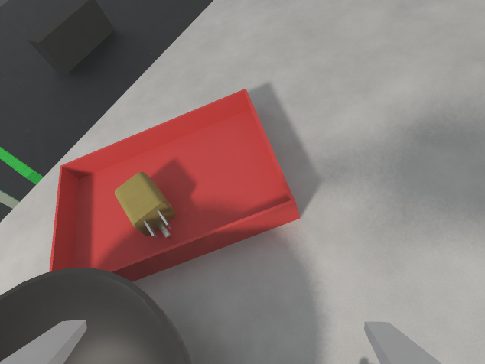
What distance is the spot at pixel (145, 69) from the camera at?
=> 208.8 centimetres
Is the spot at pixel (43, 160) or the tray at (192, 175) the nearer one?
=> the tray at (192, 175)
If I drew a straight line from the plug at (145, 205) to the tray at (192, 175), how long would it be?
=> 5.5 centimetres
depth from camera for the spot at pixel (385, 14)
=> 33.3 centimetres
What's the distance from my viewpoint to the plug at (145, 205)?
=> 24.5 centimetres
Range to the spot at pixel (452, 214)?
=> 21.0 centimetres
